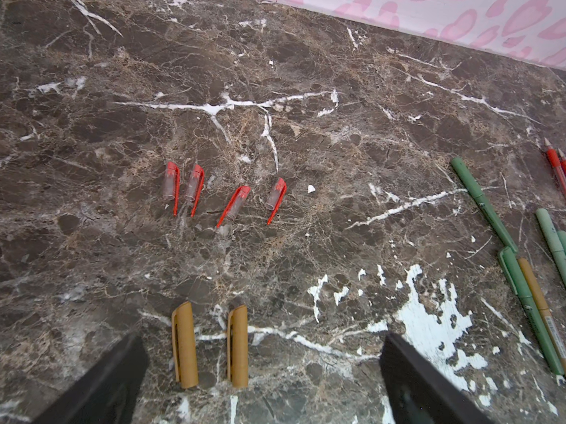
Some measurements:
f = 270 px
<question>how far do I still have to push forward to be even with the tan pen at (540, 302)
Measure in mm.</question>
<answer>172 millimeters</answer>
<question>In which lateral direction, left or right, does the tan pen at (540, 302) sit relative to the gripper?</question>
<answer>Right</answer>
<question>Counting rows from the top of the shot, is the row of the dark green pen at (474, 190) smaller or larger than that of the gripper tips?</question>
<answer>Smaller</answer>
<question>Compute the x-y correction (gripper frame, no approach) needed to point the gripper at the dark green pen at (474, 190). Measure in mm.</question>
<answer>Right: 299 millimeters / down: 72 millimeters</answer>
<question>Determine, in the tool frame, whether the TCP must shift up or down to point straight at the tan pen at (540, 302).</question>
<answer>Down</answer>
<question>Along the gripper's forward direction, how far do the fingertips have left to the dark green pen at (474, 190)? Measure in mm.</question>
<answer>269 millimeters</answer>
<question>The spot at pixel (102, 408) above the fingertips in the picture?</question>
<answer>No</answer>
